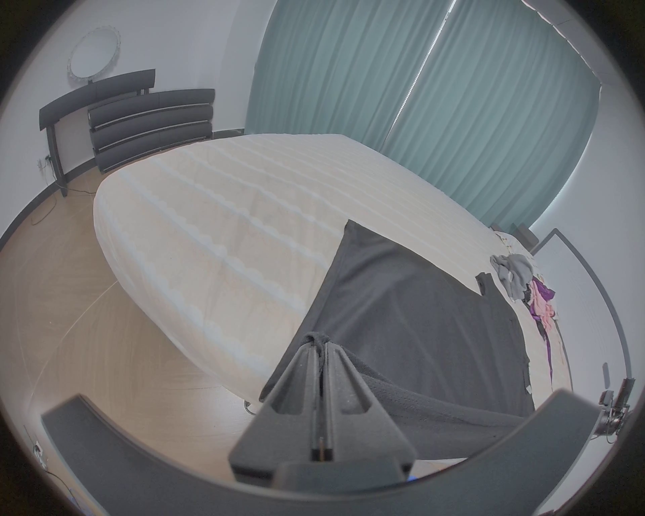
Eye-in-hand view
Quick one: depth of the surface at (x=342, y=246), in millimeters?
279 mm

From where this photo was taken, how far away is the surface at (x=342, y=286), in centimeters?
22.7 cm

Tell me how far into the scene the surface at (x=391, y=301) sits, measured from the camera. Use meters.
0.234 m

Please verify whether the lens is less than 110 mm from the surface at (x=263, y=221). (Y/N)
N

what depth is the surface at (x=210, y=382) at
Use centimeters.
39.1 cm

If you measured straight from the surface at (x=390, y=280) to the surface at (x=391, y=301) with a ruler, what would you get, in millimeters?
40 mm

